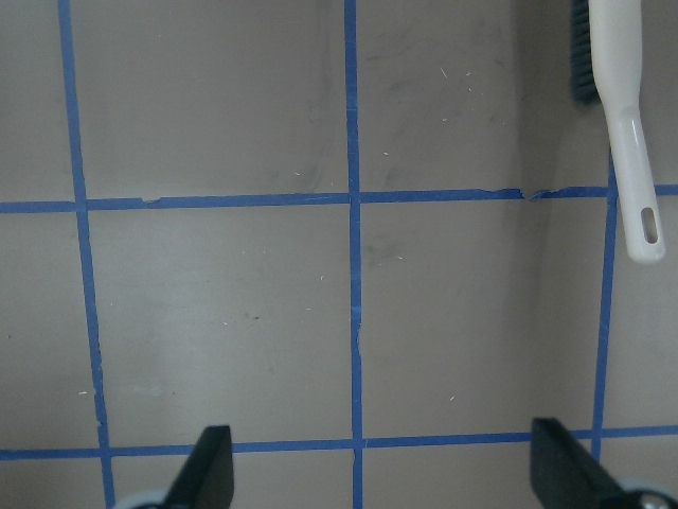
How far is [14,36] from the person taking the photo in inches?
16.26

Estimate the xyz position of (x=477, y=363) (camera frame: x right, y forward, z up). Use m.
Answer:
(0.131, 0.471, -0.102)

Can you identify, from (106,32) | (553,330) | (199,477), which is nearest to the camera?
(199,477)

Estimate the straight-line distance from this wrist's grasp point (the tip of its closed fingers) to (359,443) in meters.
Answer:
0.34

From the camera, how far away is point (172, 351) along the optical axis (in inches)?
18.16

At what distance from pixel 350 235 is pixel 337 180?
51 mm

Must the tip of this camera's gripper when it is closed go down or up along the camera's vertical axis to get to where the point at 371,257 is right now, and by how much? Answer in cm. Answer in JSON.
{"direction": "up", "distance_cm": 5.7}

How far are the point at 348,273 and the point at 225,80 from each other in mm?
201

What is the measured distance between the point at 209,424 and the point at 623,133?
1.452 ft

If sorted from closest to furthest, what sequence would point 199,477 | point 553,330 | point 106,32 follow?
1. point 199,477
2. point 106,32
3. point 553,330

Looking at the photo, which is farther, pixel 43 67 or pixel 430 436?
pixel 430 436

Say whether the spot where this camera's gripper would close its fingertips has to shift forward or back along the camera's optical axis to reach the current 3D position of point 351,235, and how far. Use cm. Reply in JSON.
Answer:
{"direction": "forward", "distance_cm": 28.8}

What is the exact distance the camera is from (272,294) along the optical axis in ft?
1.49

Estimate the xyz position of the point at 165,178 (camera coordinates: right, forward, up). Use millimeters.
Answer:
(-155, 436, 69)

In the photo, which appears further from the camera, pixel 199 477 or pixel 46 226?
pixel 46 226

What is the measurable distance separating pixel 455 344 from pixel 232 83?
31.1 cm

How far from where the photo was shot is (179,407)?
1.544ft

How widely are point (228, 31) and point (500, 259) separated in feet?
1.03

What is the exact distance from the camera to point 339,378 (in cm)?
47.0

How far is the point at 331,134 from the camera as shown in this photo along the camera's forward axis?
43.4cm

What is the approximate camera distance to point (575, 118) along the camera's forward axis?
0.44m

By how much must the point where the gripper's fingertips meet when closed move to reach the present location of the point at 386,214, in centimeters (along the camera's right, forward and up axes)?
(2.9, 28.6, 9.6)

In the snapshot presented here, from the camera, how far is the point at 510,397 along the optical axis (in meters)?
0.48

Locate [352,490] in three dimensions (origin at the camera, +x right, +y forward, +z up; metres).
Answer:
(0.012, 0.489, -0.233)

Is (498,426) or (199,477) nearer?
(199,477)

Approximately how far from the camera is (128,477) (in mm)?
481

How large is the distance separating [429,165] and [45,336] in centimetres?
38.7
